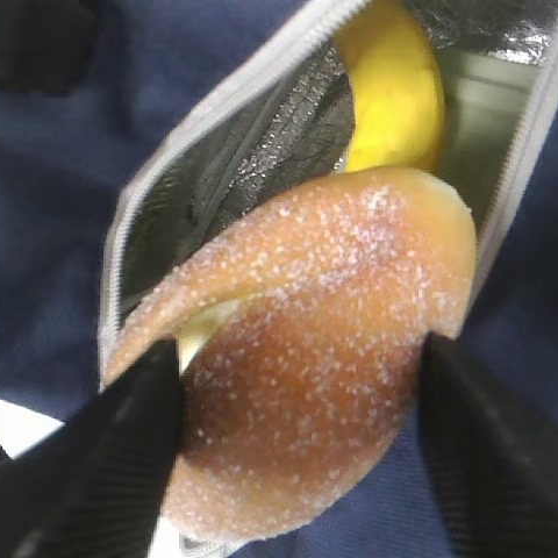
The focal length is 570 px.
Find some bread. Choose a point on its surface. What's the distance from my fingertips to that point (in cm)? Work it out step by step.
Where the fingertips would meet: at (299, 377), depth ≈ 12.1 cm
Bread: at (321, 291), depth ≈ 11.3 cm
Forward = object depth - fingertip depth = 11.3 - 12.1 = -0.8 cm
Right of the fingertips ≈ 0.4 cm
Down from the fingertips ≈ -1.9 cm
Distance = √(forward² + right² + down²) = √((-0.8)² + 0.4² + (-1.9)²) = 2.1 cm
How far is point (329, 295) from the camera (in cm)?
11.3
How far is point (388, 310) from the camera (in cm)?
11.5
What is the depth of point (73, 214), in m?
0.181
